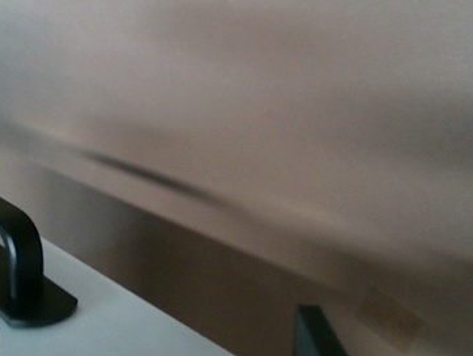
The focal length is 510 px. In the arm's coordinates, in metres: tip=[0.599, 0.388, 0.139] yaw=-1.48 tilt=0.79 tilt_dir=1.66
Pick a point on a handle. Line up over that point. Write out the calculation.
Handle: pixel (13, 225)
Where the gripper would land: (349, 222)
Offset right in the picture ~ -0.074 m
Offset up in the picture ~ 0.017 m
Picture right, in the arm's axes = (cos(yaw), sin(yaw)) = (cos(-1.48), sin(-1.48)) = (0.091, -0.996)
Picture up, in the arm's axes = (-sin(yaw), cos(yaw)) = (0.996, 0.091)
Move = offset right * picture right + offset up * picture up = -0.074 * (0.091, -0.996) + 0.017 * (0.996, 0.091) = (0.010, 0.075) m
New position = tip + move = (0.599, 0.388) + (0.010, 0.075) = (0.609, 0.463) m
Distance to move = sqrt(0.010**2 + 0.075**2) = 0.076 m
Already lined up (within 0.02 m)? 0.076 >= 0.02, so no
